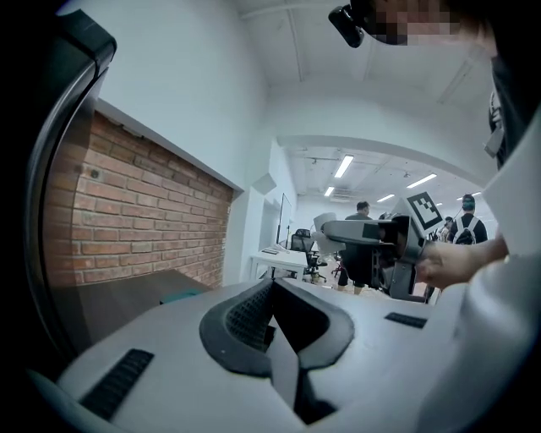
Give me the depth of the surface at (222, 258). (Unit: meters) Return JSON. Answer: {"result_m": 1.187}
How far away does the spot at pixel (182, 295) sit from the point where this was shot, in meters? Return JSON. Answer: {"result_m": 0.349}
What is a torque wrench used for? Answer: It is used to tighten a bolt or nut to a set torque.
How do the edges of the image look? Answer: Dark and curved, like a fisheye view.
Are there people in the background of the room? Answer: Yes, there are.
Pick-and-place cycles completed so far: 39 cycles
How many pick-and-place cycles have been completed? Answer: 39 cycles.
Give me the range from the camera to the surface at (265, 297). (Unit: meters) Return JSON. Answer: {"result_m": 0.092}
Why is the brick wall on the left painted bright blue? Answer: The brick wall isn't blue; its bricks are reddish-brown.
